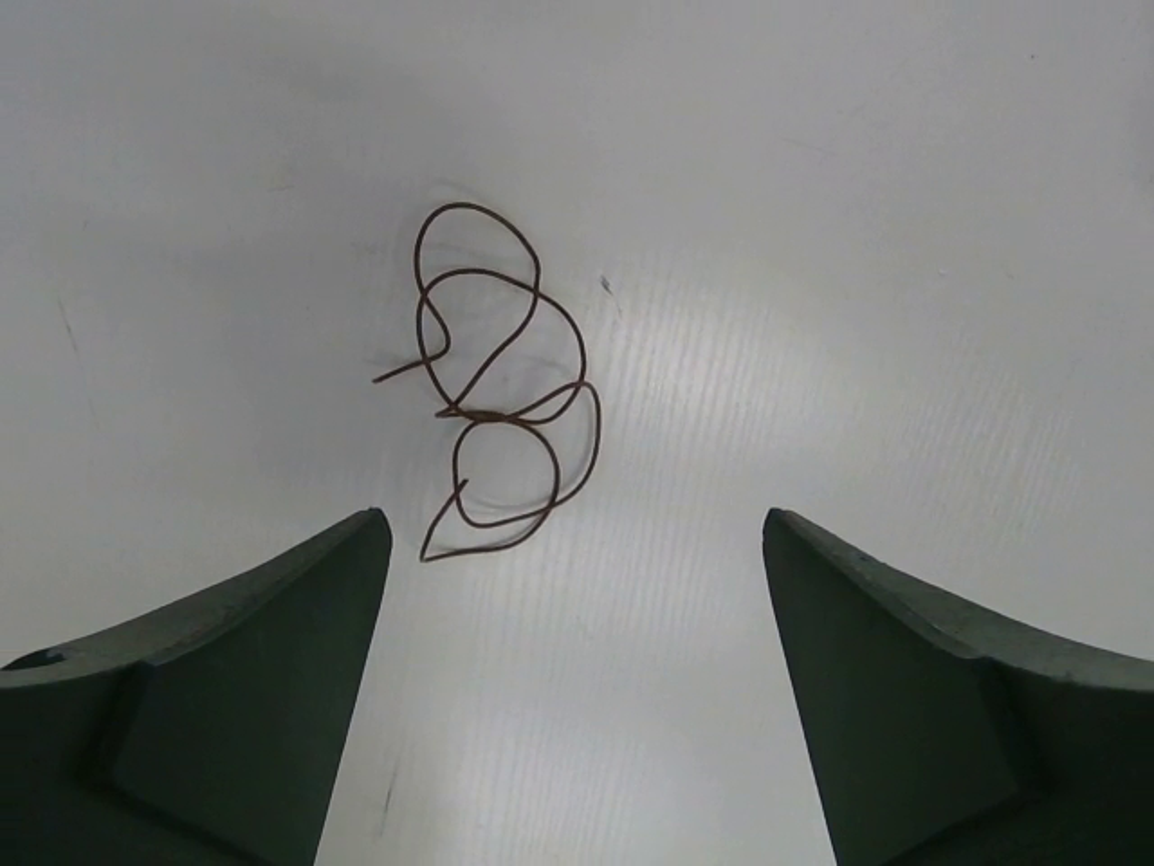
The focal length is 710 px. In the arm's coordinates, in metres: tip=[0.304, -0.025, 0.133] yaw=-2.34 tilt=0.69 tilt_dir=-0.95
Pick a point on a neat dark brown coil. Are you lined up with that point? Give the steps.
Neat dark brown coil: pixel (478, 415)
Spot straight below the gripper: (505, 434)
Offset right in the image ≈ -0.010 m
Offset up in the image ≈ 0.009 m
Image right, in the arm's axes = (cos(yaw), sin(yaw)) = (cos(-2.34), sin(-2.34)) = (-0.696, -0.718)
Image up, in the arm's axes = (-sin(yaw), cos(yaw)) = (0.718, -0.696)
Move = offset right × image right + offset up × image up = -0.010 × (-0.696, -0.718) + 0.009 × (0.718, -0.696) = (0.013, 0.001) m
Target = tip + move = (0.304, -0.025) + (0.013, 0.001) = (0.317, -0.024) m
Length of the move = √(0.013² + 0.001²) = 0.013 m
Lined up (within 0.02 m)? 0.013 < 0.02, so yes
